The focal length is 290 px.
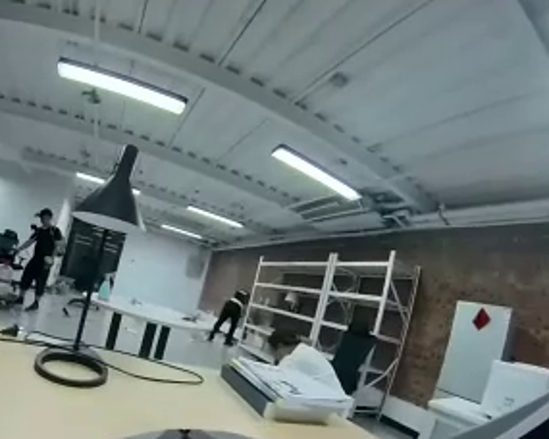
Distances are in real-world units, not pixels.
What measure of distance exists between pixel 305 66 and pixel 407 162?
1709 mm

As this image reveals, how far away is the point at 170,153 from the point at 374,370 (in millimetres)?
4103

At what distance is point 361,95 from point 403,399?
3.48m

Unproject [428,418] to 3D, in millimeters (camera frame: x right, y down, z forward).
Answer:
(843, 928, 1251)

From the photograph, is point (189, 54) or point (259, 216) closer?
point (189, 54)

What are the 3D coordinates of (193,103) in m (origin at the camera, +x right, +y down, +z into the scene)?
(-0.844, -1.344, 3.210)

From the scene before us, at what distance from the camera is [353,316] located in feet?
14.45

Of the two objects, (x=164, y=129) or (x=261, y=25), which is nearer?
(x=261, y=25)

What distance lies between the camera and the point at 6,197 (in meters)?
3.68

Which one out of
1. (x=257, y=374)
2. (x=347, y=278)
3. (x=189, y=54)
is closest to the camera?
(x=257, y=374)

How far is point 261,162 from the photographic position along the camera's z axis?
434.5cm

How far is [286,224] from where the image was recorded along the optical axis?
17.998 ft

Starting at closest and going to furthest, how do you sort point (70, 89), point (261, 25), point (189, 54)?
point (261, 25)
point (189, 54)
point (70, 89)

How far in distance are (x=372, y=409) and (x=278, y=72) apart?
3913 millimetres

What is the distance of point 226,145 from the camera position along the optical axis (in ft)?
13.26

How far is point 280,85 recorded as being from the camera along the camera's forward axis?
2791 millimetres

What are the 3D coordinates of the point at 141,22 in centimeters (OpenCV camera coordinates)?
(-96.7, -170.8, 213.1)

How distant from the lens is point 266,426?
490 mm

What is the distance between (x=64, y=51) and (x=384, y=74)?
294.7 cm

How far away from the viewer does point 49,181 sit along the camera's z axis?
13.521 feet

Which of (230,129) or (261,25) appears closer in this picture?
(261,25)

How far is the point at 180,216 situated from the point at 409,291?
371.8cm

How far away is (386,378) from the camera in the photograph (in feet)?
11.66
